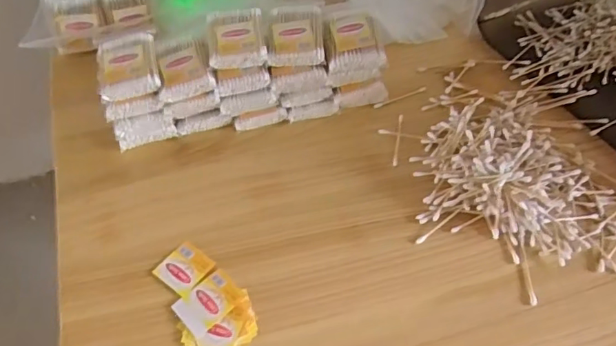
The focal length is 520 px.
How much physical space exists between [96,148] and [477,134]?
1.308 feet

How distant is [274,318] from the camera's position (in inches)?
17.57

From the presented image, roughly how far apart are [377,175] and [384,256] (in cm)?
9.2

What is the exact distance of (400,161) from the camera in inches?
21.55

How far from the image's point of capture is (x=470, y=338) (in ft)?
1.460

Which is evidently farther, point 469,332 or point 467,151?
point 467,151

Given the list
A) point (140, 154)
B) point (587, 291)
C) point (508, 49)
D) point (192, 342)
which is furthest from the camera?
point (508, 49)

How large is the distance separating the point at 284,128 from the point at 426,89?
0.179m

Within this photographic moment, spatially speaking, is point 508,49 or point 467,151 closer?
point 467,151

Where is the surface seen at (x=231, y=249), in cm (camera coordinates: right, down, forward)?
(-7.2, 7.1, 48.4)

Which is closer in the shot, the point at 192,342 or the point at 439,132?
the point at 192,342

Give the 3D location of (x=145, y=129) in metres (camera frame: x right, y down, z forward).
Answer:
(-0.165, -0.044, 0.525)

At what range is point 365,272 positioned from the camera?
475 millimetres

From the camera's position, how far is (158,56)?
0.535 meters

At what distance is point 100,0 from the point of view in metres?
0.574

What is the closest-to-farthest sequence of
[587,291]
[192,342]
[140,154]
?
[192,342] → [587,291] → [140,154]

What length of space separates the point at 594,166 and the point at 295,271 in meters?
0.336

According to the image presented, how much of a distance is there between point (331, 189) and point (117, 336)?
0.237 metres

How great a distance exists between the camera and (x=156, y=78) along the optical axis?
0.515 m

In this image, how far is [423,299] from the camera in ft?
1.528

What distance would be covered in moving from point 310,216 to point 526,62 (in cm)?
33.9

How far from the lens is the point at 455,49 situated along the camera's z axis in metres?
0.648

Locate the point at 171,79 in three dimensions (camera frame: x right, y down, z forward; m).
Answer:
(-0.137, -0.093, 0.517)
